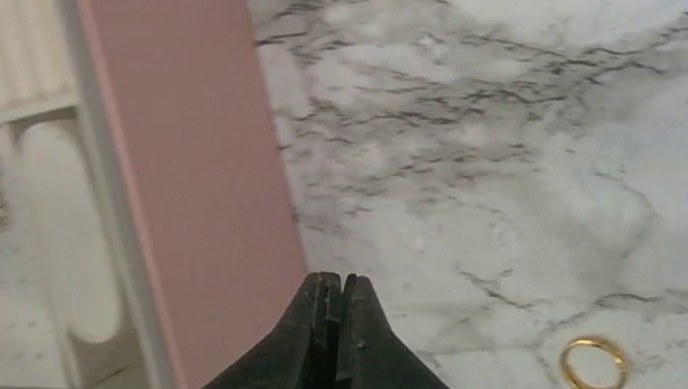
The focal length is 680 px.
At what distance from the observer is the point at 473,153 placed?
23.0cm

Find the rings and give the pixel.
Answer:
(593,364)

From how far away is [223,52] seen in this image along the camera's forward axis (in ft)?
0.81

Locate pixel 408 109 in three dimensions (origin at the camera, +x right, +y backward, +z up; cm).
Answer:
(2.3, -23.9, 3.0)

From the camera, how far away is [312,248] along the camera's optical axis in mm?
274

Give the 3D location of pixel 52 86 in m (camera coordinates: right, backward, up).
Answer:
(-0.097, -0.227, 0.036)

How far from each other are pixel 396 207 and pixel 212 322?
78 millimetres

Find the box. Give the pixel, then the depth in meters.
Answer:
(172, 136), 0.219 meters

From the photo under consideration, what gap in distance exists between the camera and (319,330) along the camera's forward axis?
106 mm

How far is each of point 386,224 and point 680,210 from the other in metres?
0.10

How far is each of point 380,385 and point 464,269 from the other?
0.16 meters

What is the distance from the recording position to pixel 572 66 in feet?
0.68

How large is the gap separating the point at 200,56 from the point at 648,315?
172 millimetres

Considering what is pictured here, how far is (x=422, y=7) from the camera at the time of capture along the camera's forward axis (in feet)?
0.75

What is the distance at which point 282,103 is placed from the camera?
0.27 m

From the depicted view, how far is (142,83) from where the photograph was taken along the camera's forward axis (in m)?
0.21

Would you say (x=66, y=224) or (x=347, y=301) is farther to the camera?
(x=66, y=224)

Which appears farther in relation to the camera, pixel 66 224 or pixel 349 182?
pixel 349 182

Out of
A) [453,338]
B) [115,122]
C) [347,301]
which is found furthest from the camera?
[453,338]
